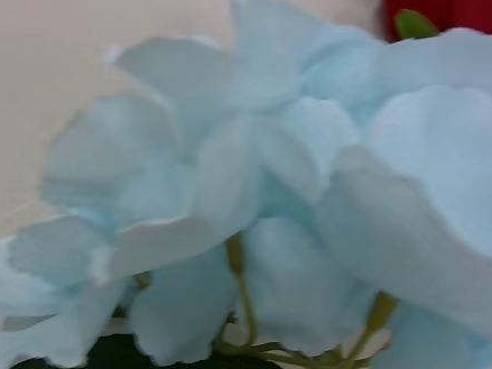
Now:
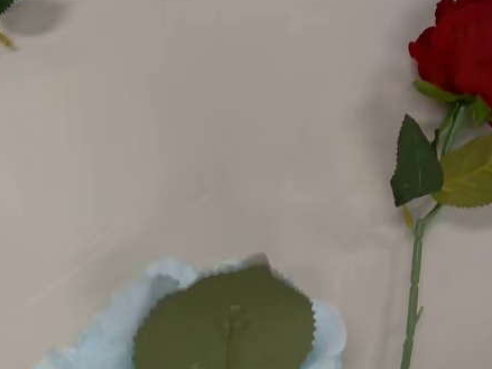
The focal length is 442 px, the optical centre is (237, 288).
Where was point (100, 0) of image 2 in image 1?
out of view
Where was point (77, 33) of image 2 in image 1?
out of view
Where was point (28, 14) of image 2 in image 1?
out of view
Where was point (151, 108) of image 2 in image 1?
out of view
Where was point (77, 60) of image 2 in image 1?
out of view
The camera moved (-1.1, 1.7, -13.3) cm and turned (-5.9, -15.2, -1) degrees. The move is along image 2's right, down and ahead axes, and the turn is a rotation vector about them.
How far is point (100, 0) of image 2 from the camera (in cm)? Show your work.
In image 1: out of view, so can't triangulate
Estimated depth ≈ 28.6 cm
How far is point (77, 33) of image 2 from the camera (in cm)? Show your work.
In image 1: out of view, so can't triangulate
Estimated depth ≈ 28.5 cm
